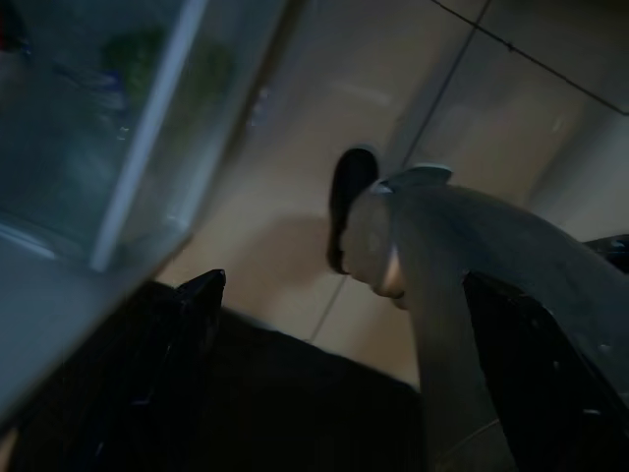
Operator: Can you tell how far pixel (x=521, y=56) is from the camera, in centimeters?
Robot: 54
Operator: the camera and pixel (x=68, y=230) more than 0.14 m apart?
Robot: yes
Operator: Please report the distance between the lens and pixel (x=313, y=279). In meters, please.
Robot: 0.62
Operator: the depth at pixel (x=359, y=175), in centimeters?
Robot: 56
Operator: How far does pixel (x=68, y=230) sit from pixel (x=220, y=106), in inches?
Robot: 9
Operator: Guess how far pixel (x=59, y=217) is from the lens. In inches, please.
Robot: 13
